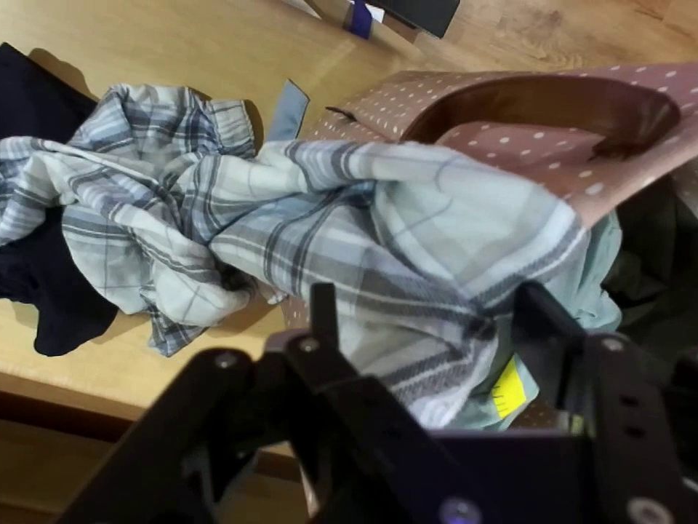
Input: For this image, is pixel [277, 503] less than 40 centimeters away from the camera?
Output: no
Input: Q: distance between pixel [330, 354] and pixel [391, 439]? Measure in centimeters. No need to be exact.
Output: 4
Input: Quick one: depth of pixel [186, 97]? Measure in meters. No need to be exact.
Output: 0.56
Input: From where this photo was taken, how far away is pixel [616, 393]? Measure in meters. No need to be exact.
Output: 0.10
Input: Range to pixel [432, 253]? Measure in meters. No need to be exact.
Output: 0.17
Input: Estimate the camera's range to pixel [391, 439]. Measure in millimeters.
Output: 86
